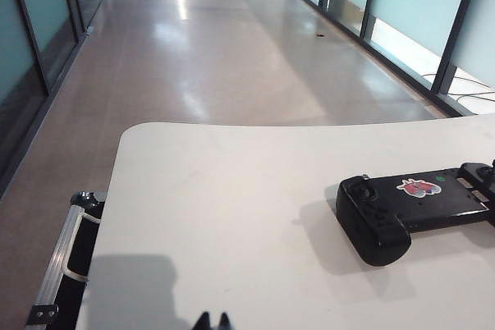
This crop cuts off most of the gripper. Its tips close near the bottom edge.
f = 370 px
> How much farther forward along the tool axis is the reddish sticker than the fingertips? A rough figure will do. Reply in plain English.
32 cm or so.
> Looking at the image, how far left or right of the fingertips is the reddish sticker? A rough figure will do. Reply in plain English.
Probably 20 cm right.
